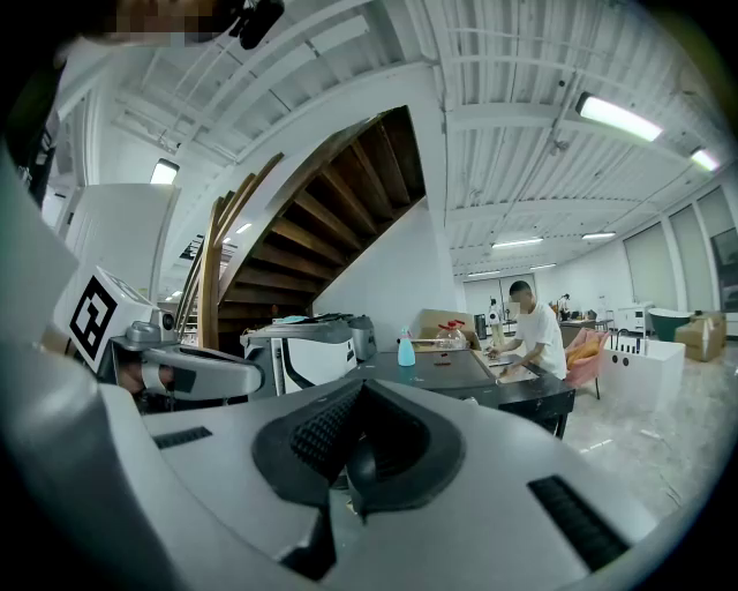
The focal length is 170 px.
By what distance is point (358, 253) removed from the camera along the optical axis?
90.06 inches

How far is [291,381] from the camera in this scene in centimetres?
86.0

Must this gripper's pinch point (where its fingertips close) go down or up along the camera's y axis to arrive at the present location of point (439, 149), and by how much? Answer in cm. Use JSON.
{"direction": "up", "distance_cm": 130.3}

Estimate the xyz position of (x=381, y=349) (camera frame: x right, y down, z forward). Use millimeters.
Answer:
(148, 720, 2148)

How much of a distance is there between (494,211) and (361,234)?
2.308 m

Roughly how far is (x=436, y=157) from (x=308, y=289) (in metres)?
2.079

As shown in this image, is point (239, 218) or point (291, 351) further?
point (239, 218)

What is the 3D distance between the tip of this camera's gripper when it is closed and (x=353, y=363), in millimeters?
1113

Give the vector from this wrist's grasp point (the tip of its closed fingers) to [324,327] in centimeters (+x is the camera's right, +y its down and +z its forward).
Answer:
(-26.8, 15.6, 91.7)

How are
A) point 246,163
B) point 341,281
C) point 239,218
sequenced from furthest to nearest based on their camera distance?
1. point 341,281
2. point 239,218
3. point 246,163

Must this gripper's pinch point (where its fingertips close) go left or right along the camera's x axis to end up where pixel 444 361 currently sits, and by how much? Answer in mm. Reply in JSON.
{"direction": "right", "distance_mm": 372}

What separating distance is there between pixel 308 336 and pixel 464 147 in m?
2.268

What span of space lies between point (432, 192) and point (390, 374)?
1994 millimetres

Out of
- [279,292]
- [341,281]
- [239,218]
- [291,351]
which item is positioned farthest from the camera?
[341,281]

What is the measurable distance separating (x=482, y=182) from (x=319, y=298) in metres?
2.844

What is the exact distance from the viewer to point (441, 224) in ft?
8.448

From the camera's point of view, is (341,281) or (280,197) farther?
(341,281)

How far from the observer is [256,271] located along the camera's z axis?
1.475 meters

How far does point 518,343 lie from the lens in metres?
1.194

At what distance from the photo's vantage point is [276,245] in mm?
1528

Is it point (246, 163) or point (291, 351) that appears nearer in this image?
point (291, 351)

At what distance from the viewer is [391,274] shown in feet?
7.185

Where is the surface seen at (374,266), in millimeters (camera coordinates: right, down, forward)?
(61, -359, 2250)

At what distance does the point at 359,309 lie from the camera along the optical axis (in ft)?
7.443

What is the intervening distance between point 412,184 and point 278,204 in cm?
161.9

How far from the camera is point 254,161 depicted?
3.490 feet

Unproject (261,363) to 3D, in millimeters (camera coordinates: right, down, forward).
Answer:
(-656, 423, 901)
